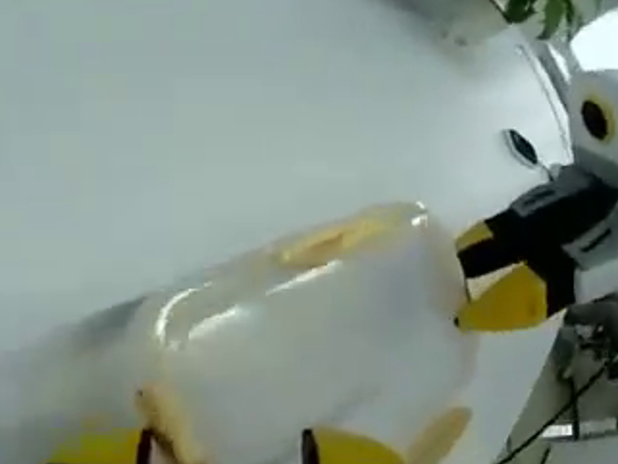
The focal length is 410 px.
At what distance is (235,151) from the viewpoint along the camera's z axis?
0.239 metres

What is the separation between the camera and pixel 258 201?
0.238m

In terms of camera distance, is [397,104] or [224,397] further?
[397,104]

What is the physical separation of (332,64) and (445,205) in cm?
16.9

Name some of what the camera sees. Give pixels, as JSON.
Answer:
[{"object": "clear plastic food container", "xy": [322, 334]}]

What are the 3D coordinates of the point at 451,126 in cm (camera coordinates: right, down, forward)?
(17.7, -12.6, 46.3)

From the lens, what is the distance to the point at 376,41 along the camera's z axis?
1.359 ft

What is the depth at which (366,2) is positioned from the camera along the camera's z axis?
444 mm

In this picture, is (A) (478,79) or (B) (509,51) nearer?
(A) (478,79)

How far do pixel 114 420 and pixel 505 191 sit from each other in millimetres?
533

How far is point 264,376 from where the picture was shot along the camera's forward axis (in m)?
0.195

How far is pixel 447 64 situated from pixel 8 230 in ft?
1.904

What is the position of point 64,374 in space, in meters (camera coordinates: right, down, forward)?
(-0.102, 0.062, 0.143)

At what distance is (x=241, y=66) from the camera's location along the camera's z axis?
266 millimetres

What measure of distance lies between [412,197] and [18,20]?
32.7cm

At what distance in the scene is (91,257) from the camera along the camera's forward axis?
0.546 ft

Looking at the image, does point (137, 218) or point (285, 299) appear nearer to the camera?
point (137, 218)

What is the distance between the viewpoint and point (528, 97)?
0.908 m
